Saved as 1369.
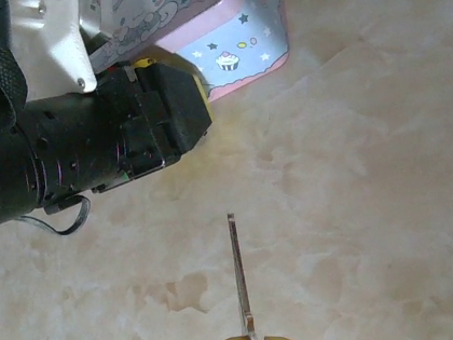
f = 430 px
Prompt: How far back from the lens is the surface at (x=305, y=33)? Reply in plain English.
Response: The surface at (x=305, y=33) sits about 31 centimetres away.

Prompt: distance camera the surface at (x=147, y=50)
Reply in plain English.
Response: It's 29 centimetres away.

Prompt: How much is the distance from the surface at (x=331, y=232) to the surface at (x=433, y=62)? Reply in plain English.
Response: Close to 11 centimetres.

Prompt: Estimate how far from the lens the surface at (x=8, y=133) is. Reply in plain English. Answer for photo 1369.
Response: Roughly 20 centimetres.

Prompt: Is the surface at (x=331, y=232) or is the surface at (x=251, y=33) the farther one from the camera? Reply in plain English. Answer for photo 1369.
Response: It would be the surface at (x=251, y=33).

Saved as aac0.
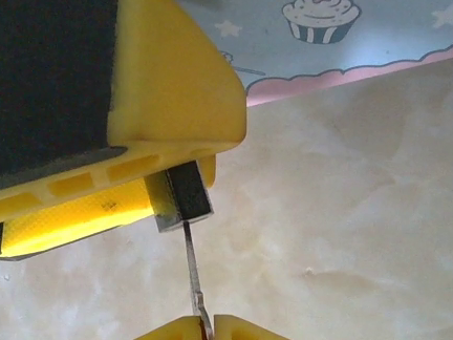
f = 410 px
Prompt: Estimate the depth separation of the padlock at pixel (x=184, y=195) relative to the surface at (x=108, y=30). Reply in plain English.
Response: The padlock at pixel (x=184, y=195) is farther by 2 centimetres.

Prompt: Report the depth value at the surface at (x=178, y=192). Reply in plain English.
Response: Roughly 9 centimetres.

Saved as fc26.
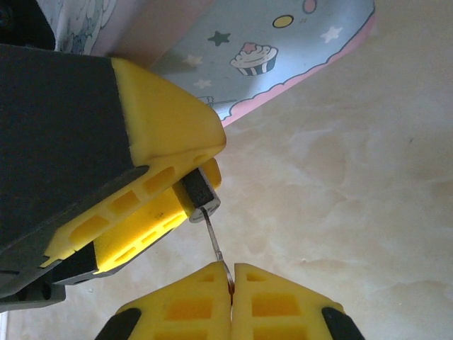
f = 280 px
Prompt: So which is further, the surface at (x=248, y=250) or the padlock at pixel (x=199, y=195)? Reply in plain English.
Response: The more distant is the surface at (x=248, y=250).

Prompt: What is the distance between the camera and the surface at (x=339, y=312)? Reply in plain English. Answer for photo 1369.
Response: Its depth is about 22 centimetres.

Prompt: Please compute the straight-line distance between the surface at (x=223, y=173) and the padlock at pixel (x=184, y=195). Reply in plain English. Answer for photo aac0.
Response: About 7 centimetres, straight-line.

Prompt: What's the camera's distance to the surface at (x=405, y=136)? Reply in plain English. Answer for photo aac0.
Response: It's roughly 12 centimetres from the lens.

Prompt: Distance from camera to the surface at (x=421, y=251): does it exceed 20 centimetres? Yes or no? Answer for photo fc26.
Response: no

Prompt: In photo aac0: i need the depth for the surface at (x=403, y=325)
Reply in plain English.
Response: Approximately 11 centimetres.

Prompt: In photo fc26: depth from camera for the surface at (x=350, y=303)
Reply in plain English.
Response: Looks like 12 centimetres.

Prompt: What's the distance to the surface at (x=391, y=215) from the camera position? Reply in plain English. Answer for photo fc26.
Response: Roughly 12 centimetres from the viewpoint.

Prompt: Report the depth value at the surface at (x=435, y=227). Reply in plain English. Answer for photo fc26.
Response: The camera is 11 centimetres from the surface at (x=435, y=227).

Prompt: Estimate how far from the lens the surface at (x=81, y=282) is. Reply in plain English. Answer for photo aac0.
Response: Somewhere near 19 centimetres.

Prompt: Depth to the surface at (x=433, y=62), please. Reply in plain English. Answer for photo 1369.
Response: Its depth is about 24 centimetres.

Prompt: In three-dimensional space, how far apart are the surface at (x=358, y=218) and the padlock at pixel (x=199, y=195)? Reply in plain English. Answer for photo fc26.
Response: About 8 centimetres apart.

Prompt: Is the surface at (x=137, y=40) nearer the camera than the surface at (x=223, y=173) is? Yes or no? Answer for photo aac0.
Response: yes

